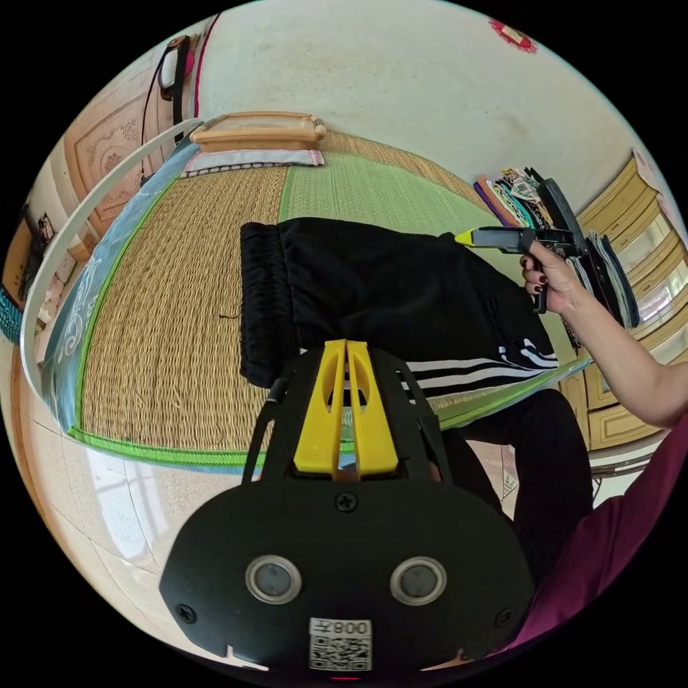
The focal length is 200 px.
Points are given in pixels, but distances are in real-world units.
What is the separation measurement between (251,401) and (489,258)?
2.333ft

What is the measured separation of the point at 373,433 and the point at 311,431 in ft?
0.077

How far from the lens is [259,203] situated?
311mm

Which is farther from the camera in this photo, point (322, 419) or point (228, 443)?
point (228, 443)

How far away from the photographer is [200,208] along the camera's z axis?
269mm

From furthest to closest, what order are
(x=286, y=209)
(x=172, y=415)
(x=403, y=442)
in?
(x=286, y=209), (x=172, y=415), (x=403, y=442)

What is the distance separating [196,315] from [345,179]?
48.7 cm

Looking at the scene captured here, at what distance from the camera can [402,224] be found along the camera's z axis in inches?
16.03

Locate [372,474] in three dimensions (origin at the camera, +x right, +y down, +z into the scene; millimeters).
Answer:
(8, 42, 61)

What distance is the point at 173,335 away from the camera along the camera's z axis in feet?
0.639

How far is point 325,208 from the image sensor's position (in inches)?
13.72

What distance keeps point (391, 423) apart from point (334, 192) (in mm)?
499

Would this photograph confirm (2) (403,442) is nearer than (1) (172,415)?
Yes

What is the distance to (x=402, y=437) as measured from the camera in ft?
0.231

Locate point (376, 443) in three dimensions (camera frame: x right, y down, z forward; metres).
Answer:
(0.011, 0.033, 0.069)

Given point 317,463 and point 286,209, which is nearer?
point 317,463

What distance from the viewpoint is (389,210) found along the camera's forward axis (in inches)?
16.29

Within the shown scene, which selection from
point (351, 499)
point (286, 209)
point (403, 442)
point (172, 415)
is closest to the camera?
point (351, 499)

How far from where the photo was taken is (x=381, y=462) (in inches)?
2.47

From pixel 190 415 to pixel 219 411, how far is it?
0.115 ft

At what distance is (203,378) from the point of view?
194 mm

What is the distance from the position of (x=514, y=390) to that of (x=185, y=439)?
0.549 meters

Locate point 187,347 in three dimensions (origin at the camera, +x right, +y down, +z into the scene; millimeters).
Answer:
(-192, -5, 198)
